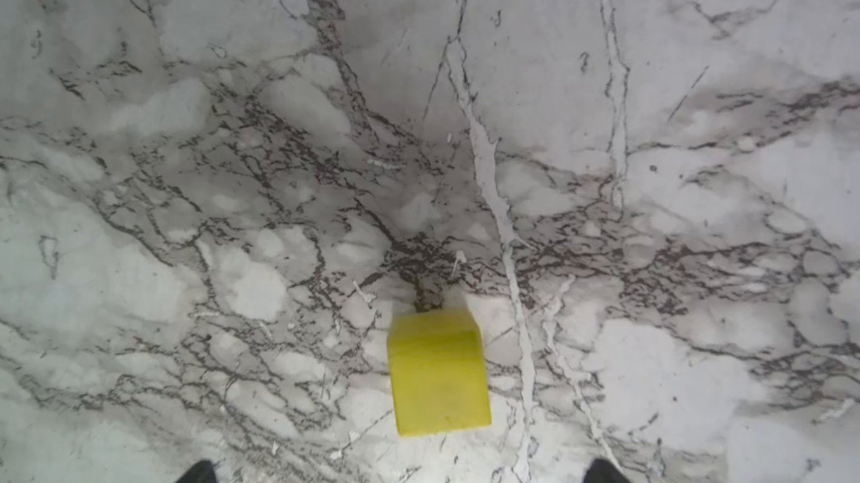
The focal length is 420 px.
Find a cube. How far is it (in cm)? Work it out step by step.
Pixel: (439, 380)
Endpoints: (390, 378), (486, 365)
Apparent size = √((486 - 390)² + (378 - 365)²) = 97 px
Actual size ≈ 3.0 cm
Depth = focal length × actual size / apparent size = 420 × 3.0 / 97 = 13.0 cm
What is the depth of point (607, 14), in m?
0.151
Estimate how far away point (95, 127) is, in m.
0.163
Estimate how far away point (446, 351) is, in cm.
13.2
